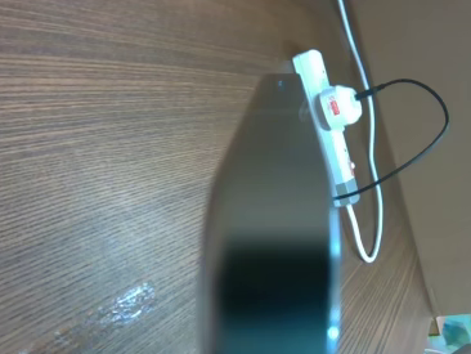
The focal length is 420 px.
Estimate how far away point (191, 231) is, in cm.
30.7
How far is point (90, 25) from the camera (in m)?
0.263
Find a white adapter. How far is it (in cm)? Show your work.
Position in the image: (333, 103)
Endpoints: (316, 51), (357, 186)
Size in pixels = √((357 − 316)² + (186 − 51)²) = 141 px
Actual size ≈ 18.5 cm
Depth = focal length × actual size ÷ size in pixels = 420 × 18.5 ÷ 141 = 55.1 cm
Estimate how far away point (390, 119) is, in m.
0.881
